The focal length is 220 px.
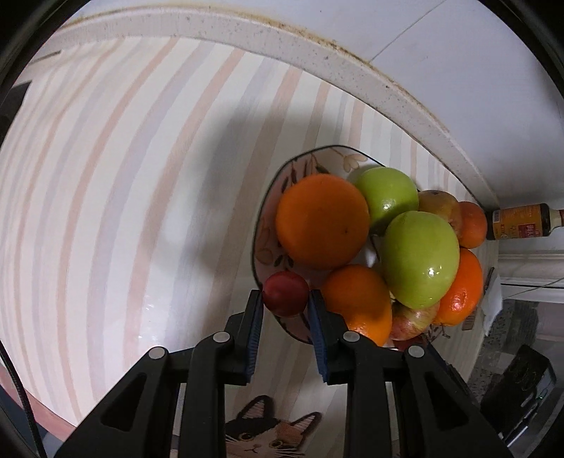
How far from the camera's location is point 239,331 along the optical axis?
0.265 ft

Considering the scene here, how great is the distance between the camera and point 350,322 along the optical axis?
11.0cm

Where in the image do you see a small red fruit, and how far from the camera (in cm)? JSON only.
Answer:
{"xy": [286, 294], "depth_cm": 10.8}

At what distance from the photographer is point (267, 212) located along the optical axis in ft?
0.439

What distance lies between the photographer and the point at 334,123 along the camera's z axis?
0.187 metres

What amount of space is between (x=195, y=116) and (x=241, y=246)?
0.376 ft

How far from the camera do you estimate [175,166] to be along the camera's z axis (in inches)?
5.57

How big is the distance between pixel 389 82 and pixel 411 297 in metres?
0.214

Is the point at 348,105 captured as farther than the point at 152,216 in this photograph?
Yes

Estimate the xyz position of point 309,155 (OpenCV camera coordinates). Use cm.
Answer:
(1.9, -6.0, 14.7)

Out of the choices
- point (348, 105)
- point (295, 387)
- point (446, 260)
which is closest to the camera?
point (446, 260)

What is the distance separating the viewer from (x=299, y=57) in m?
0.162

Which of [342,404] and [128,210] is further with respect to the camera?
[342,404]

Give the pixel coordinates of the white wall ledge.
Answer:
[246, 31]

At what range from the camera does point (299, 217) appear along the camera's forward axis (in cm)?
11.8

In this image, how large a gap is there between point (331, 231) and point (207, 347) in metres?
0.084

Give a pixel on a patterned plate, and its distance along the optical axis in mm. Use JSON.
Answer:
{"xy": [262, 242], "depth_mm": 133}

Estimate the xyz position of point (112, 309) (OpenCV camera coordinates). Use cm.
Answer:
(-13.1, 5.4, 12.1)

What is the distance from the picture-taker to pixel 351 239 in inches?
4.76

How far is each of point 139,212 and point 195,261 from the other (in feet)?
0.187

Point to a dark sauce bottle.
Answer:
[521, 225]
